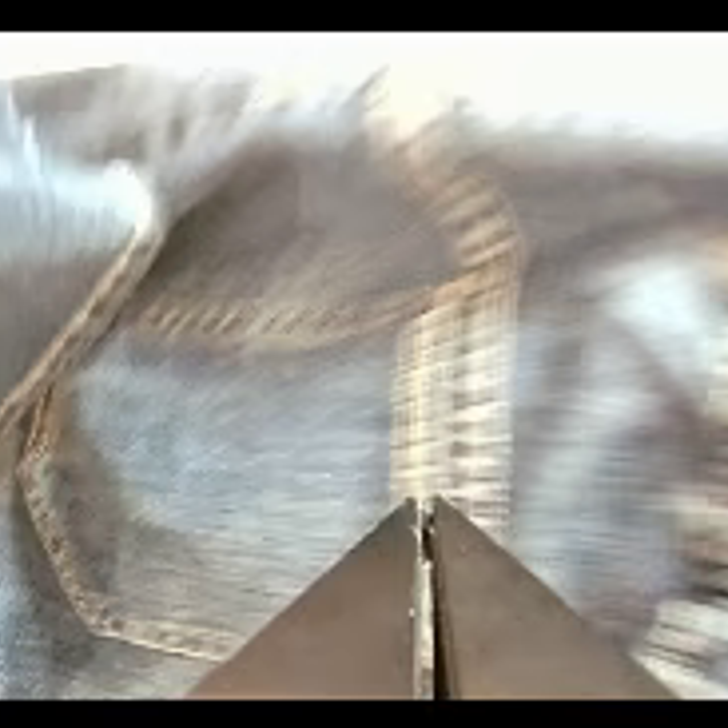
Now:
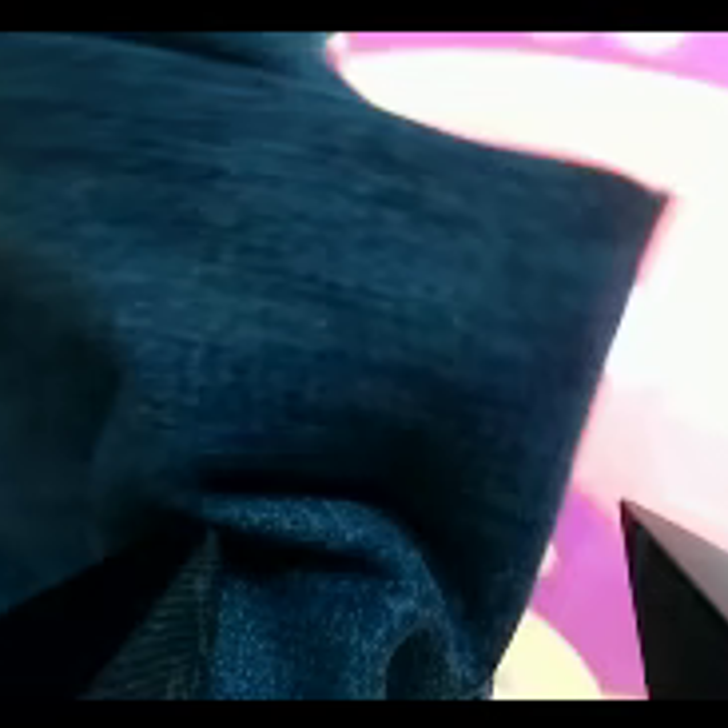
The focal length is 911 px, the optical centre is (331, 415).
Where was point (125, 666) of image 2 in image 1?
on the gripper
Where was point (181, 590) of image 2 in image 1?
on the gripper
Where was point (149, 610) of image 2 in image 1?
on the gripper
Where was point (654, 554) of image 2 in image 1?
on the gripper
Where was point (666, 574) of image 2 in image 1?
on the gripper
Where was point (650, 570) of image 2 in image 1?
on the gripper
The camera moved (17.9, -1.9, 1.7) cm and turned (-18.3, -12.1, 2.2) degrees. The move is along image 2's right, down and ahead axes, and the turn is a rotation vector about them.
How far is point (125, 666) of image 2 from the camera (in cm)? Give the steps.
In image 1: it moves with the camera, so can't triangulate
Depth ~ 11.8 cm
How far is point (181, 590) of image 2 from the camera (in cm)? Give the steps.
In image 1: it moves with the camera, so can't triangulate
Depth ~ 13.5 cm
